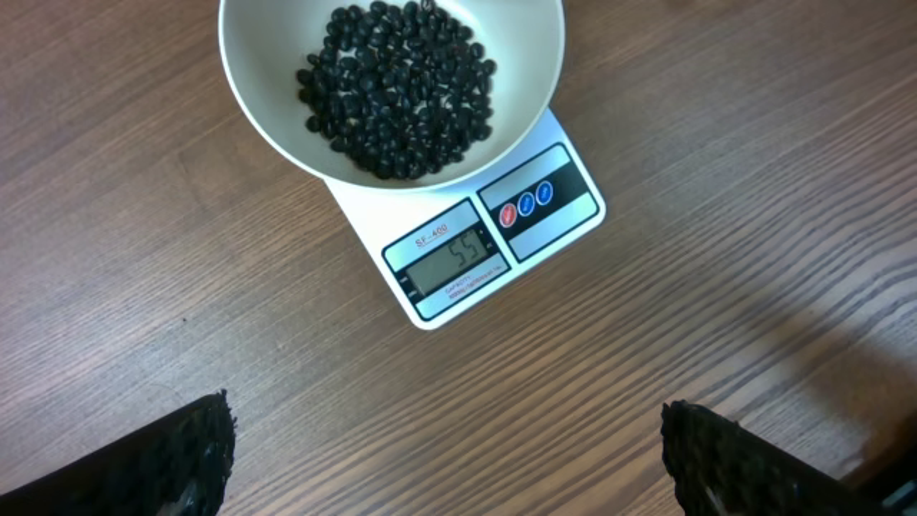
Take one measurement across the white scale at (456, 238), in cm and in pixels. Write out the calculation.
Physical size ≈ 15.2 cm
Edges: (374, 260), (571, 142)
Apparent size = √((571 − 374)² + (260 − 142)²) = 230 px
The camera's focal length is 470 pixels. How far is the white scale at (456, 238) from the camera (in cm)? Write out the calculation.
Distance from the camera = focal length × physical size / apparent size = 470 × 15.2 / 230 = 31.1 cm
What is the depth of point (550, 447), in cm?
32.0
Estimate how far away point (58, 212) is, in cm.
30.7
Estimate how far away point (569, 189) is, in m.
0.31
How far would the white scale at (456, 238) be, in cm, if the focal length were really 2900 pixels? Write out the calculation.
Distance from the camera = focal length × physical size / apparent size = 2900 × 15.2 / 230 = 191.7 cm
